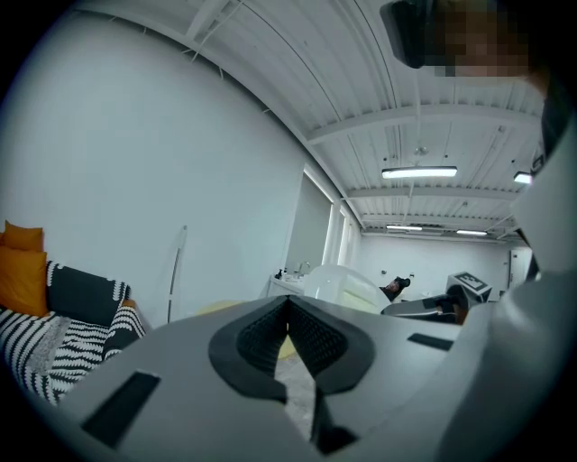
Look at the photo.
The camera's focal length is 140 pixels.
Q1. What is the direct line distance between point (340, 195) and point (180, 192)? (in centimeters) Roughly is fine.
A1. 301 centimeters

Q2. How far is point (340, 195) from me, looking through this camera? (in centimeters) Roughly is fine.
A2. 302 centimeters

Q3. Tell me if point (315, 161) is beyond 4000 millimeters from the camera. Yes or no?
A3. no

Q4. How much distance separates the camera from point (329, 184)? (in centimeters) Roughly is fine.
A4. 260 centimeters

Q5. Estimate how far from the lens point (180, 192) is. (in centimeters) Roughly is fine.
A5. 81 centimeters

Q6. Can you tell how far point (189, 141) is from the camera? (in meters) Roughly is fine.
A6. 0.79 meters

